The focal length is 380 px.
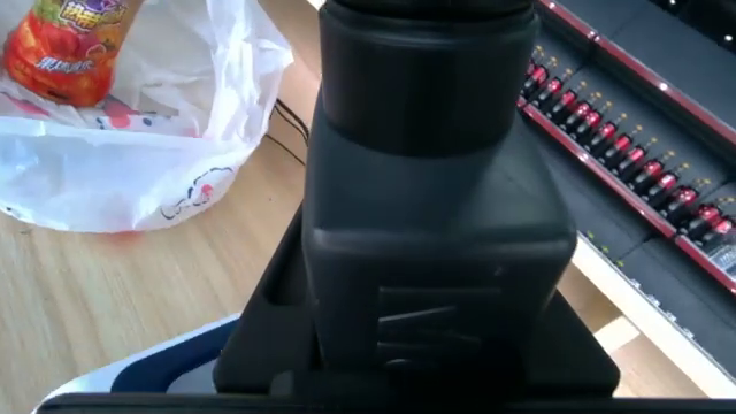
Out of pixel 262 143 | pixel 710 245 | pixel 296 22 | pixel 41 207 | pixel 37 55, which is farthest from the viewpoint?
pixel 710 245

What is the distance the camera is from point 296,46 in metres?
0.555

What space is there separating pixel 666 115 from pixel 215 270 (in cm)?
191.6

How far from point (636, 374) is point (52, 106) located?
0.542 meters

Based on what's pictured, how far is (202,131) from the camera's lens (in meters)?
0.331

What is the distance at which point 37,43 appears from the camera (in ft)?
0.806

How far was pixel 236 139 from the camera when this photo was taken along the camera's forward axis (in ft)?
0.946

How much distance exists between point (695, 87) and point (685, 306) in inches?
35.12

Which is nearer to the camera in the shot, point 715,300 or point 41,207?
point 41,207

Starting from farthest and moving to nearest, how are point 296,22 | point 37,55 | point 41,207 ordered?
point 296,22
point 37,55
point 41,207

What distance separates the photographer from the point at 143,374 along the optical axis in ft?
0.408

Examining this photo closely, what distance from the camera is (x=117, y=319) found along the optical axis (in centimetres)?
19.0

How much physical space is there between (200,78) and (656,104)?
1855 millimetres

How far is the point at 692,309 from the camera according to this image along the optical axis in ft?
4.868

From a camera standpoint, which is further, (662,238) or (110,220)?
(662,238)

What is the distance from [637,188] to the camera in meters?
1.516

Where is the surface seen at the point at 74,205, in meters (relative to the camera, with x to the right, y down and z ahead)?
(-0.156, -0.002, 0.199)

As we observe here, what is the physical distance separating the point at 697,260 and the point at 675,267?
167 mm

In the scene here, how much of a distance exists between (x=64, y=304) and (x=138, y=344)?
3.9cm

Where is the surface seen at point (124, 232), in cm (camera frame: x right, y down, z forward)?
(-14.7, 1.5, 22.8)

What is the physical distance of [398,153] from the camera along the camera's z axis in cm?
6.2

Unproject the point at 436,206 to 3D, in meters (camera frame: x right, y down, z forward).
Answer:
(0.011, 0.000, 0.056)

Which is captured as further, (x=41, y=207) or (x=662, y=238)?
(x=662, y=238)
